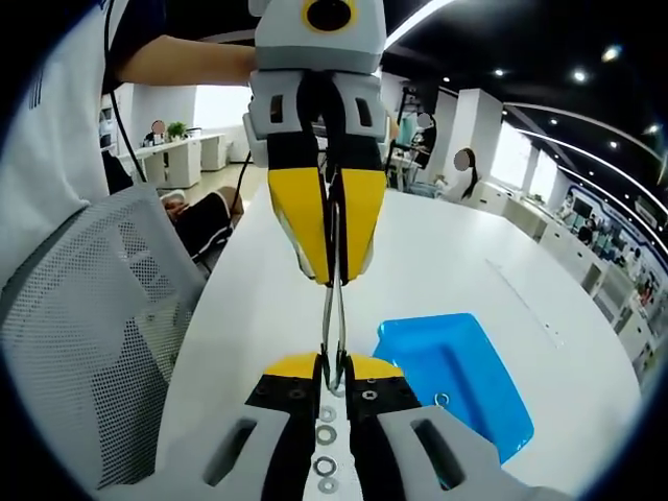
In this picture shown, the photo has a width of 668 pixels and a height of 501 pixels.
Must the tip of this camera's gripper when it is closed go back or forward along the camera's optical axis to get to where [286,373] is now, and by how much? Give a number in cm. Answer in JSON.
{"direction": "back", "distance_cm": 4.4}

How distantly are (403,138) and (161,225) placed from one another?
79.71 inches

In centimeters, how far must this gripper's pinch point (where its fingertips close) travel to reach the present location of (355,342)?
10.7

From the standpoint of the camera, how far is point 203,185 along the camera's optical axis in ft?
9.010

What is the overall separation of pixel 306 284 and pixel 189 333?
6.48 inches

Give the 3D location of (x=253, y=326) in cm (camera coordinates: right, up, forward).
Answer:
(-9.0, -7.7, 22.1)

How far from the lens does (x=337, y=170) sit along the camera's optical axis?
94 mm

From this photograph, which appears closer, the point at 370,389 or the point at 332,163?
the point at 370,389

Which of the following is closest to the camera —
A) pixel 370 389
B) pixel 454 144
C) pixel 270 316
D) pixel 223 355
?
pixel 370 389

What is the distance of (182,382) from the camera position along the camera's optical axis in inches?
5.60

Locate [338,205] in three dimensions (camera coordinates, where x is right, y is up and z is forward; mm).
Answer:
(1, 21, 92)

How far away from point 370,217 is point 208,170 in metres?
4.398

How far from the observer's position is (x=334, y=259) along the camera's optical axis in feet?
0.288

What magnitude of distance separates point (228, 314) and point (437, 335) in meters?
0.238

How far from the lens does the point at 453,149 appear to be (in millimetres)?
3564

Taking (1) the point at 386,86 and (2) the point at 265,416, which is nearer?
(2) the point at 265,416

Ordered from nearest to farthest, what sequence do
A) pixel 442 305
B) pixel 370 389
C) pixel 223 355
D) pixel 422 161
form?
pixel 370 389 < pixel 223 355 < pixel 442 305 < pixel 422 161

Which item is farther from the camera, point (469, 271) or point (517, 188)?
point (517, 188)

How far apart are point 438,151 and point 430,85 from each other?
9.753 feet

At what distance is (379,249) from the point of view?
0.405 m

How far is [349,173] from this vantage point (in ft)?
0.300

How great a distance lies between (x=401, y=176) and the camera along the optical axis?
7.348ft

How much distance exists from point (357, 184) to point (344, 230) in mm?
22

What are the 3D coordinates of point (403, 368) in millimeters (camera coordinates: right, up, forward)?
(70, -118, 201)

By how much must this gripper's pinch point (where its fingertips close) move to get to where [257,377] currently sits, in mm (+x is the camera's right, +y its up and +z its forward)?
(-76, -50, 47)

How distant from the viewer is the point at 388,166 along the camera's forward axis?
2.117m

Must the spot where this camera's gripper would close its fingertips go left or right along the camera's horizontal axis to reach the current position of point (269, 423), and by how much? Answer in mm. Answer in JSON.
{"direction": "left", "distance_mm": 23}
